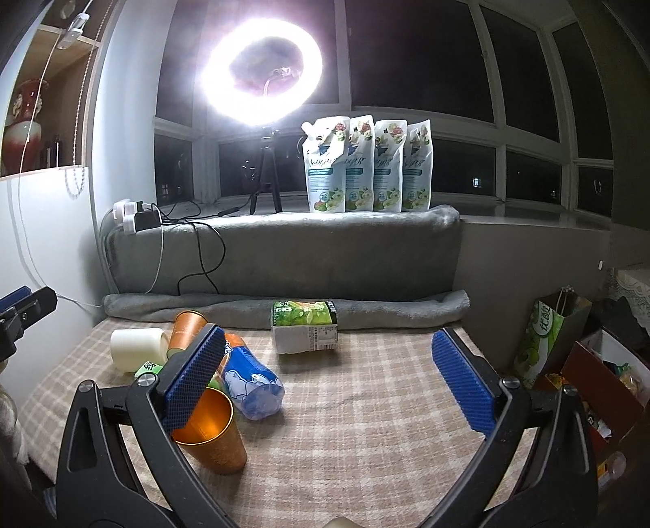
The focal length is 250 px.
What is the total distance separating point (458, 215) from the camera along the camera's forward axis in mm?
425

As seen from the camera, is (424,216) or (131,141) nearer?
(424,216)

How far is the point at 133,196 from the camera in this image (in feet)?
1.95

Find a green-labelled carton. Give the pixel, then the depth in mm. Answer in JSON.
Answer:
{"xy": [305, 331], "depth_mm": 343}

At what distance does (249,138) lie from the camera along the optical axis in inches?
42.85

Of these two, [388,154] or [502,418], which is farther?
[388,154]

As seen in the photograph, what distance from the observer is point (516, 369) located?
499 millimetres

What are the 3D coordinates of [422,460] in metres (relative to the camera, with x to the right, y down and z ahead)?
(0.098, 0.208, 0.178)

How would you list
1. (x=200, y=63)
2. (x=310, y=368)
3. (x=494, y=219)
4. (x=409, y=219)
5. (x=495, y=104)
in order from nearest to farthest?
(x=310, y=368), (x=409, y=219), (x=494, y=219), (x=200, y=63), (x=495, y=104)

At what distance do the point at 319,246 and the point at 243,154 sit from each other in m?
0.95

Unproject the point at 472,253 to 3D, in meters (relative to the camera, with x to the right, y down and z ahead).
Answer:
(0.292, -0.008, 0.441)

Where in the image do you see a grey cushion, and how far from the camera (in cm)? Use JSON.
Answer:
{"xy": [284, 260], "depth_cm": 45.1}

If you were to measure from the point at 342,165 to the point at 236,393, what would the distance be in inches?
18.08

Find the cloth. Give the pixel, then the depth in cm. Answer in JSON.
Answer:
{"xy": [366, 427], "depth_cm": 23.5}

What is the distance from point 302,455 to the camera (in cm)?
19.9

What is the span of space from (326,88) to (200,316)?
3.680 feet

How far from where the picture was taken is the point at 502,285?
0.46 metres

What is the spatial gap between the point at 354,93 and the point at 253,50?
730 mm

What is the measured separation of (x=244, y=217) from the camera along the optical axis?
0.47 metres

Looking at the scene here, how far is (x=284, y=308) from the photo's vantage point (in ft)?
1.17
